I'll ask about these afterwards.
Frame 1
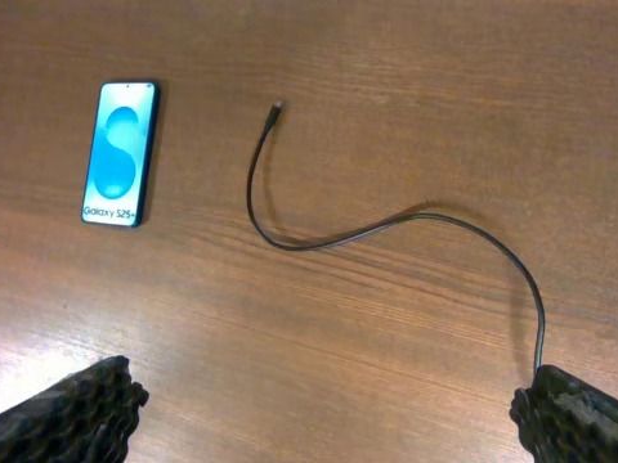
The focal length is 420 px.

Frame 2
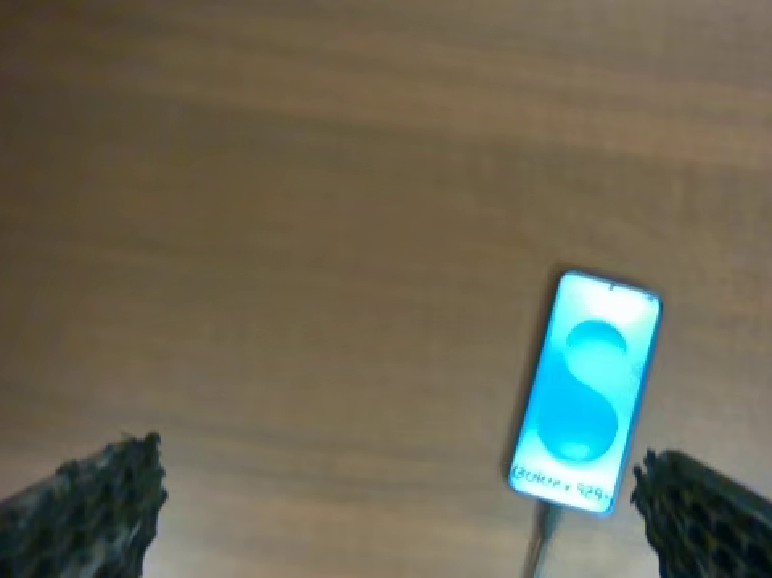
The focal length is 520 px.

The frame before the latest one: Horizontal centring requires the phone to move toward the right.
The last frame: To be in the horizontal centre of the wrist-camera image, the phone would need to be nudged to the left.
